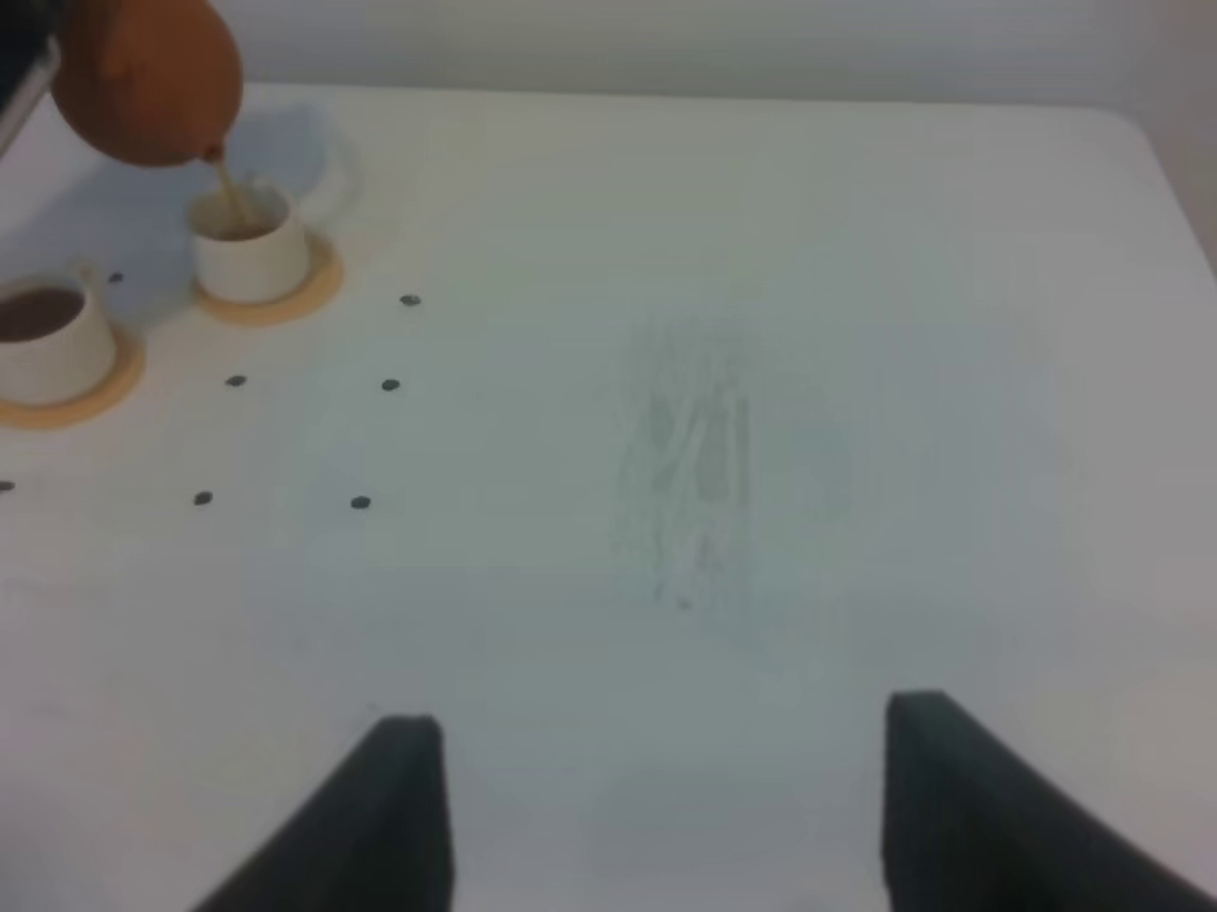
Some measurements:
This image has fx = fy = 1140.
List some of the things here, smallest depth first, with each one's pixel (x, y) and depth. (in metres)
white cup: [69, 358]; 0.491 m
round wooden coaster: [128, 367]; 0.523 m
white cup: [265, 266]; 0.538 m
round wooden coaster: [326, 278]; 0.568 m

